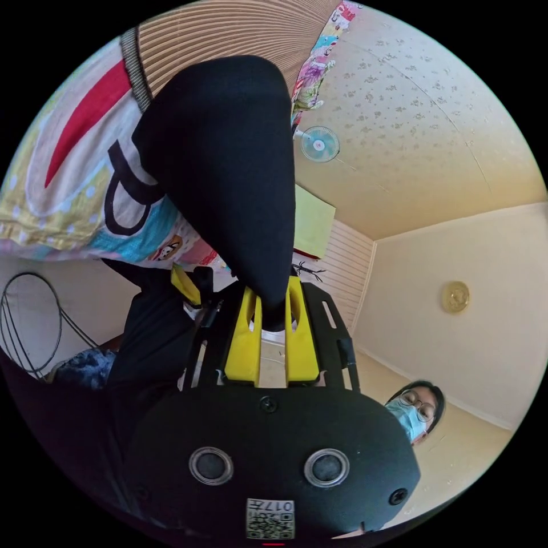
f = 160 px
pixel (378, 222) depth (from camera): 2.52 metres
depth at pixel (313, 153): 1.32 metres
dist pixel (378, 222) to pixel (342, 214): 0.70 metres
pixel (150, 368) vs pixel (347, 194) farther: Pixel (347, 194)
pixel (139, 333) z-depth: 0.32 metres
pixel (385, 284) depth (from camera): 2.65 metres
